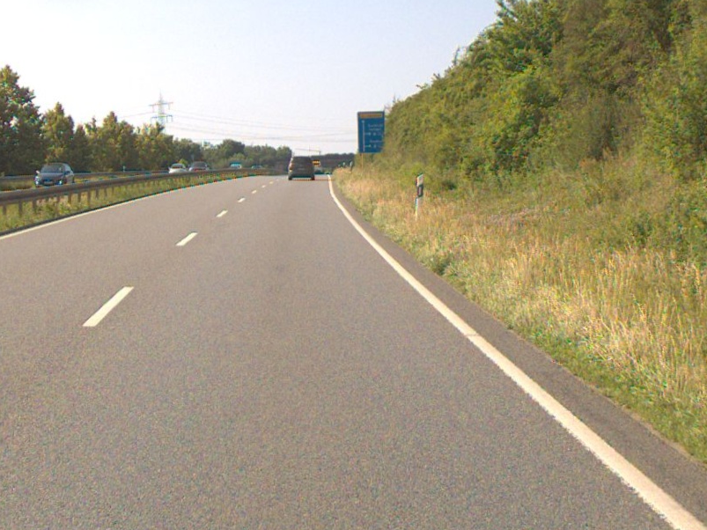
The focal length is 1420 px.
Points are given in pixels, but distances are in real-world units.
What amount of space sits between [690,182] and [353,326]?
35.0 feet

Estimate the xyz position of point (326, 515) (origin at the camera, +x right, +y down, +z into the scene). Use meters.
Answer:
(-0.12, 1.05, 6.37)

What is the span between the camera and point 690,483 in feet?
23.0

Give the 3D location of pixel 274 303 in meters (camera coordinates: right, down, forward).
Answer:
(-0.87, 0.40, 15.53)

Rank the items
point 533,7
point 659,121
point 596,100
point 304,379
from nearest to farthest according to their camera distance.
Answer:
1. point 304,379
2. point 659,121
3. point 596,100
4. point 533,7

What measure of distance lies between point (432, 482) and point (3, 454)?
89.9 inches

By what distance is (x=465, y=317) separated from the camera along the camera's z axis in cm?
1427

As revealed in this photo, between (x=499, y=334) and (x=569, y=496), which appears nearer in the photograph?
(x=569, y=496)

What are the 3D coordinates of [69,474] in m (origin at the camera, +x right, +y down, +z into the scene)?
(-1.41, 0.99, 7.10)

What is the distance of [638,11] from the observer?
32.4 meters

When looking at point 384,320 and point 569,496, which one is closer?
point 569,496

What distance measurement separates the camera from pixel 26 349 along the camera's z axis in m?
11.6

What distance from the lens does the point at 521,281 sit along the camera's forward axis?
49.7 ft

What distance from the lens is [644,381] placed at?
32.1 ft

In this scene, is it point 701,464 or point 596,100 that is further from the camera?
point 596,100

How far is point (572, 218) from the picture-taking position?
26100mm

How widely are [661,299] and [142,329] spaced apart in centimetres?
460

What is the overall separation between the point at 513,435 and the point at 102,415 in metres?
2.47

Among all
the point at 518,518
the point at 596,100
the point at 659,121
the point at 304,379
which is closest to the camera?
the point at 518,518

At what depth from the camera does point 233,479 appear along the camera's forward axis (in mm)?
7032

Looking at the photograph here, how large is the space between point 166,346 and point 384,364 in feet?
6.56

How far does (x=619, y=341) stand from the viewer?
10820mm

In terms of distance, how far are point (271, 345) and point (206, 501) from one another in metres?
5.49
